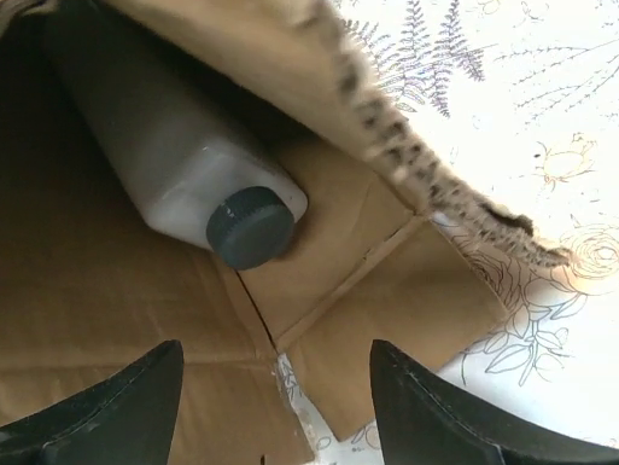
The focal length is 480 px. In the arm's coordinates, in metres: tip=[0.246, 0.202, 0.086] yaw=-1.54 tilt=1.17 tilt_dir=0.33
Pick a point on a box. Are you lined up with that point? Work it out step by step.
Box: pixel (34, 283)
Going straight down, the gripper lands at: (367, 362)
Gap right in the image: about -0.073 m
Gap up in the image: about 0.023 m
Image right, in the arm's axes = (cos(yaw), sin(yaw)) = (cos(-1.54), sin(-1.54)) = (0.031, -1.000)
Image up, in the arm's axes = (-sin(yaw), cos(yaw)) = (1.000, 0.031)
Move = gap right * image right + gap up * image up = -0.073 * (0.031, -1.000) + 0.023 * (1.000, 0.031) = (0.021, 0.074) m
Target = tip + move = (0.246, 0.202) + (0.021, 0.074) = (0.267, 0.276) m
Length of the move = sqrt(0.021^2 + 0.074^2) = 0.077 m
Lined up (within 0.02 m)? 0.077 >= 0.02, so no
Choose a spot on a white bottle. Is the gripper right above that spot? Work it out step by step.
White bottle: pixel (198, 178)
Going straight down, the gripper lands at: (367, 362)
Gap right in the image: about -0.036 m
Gap up in the image: about 0.067 m
Image right, in the arm's axes = (cos(yaw), sin(yaw)) = (cos(-1.54), sin(-1.54)) = (0.031, -1.000)
Image up, in the arm's axes = (-sin(yaw), cos(yaw)) = (1.000, 0.031)
Move = gap right * image right + gap up * image up = -0.036 * (0.031, -1.000) + 0.067 * (1.000, 0.031) = (0.066, 0.038) m
Target = tip + move = (0.246, 0.202) + (0.066, 0.038) = (0.312, 0.240) m
Length of the move = sqrt(0.066^2 + 0.038^2) = 0.076 m
Lined up (within 0.02 m)? 0.076 >= 0.02, so no
